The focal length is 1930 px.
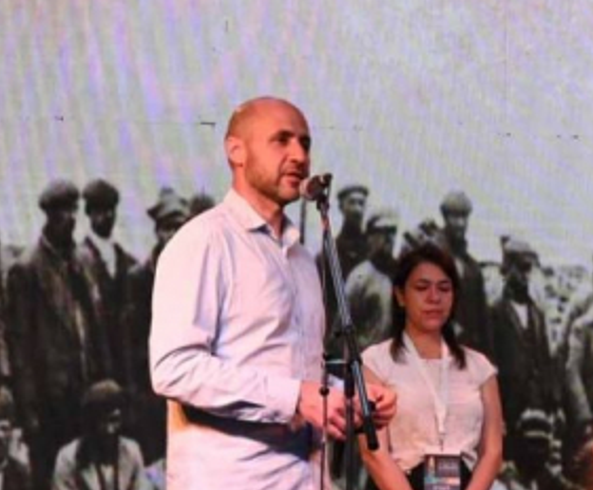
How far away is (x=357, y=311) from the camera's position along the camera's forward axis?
20.7ft

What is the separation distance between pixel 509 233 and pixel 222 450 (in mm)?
2729

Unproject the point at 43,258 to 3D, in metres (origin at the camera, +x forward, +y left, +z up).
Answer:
(6.23, 0.81, -0.05)

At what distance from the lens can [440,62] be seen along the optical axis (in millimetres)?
6423

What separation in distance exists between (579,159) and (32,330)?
1.89 meters

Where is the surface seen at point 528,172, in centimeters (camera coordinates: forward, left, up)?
(642, -77, 24)

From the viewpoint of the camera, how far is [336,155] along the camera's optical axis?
6323mm

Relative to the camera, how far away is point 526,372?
641 centimetres

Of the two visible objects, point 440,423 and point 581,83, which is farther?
point 581,83

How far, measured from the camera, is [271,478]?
12.6ft

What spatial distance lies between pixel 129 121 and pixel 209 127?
26cm

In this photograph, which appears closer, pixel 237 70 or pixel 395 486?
pixel 395 486

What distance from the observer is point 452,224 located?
6364 mm

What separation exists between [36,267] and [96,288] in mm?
199

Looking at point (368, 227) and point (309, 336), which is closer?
point (309, 336)

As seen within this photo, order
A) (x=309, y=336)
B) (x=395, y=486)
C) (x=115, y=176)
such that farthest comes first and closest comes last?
(x=115, y=176)
(x=395, y=486)
(x=309, y=336)

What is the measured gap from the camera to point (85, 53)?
6.31 metres

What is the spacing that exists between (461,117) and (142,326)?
1.26 m

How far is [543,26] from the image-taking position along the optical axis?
6.49 metres

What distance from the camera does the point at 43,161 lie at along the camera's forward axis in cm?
625

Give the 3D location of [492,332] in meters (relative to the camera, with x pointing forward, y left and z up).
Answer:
(6.41, -0.65, -0.29)

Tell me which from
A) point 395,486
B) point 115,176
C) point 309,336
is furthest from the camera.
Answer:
point 115,176

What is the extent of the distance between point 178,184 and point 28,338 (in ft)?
2.26
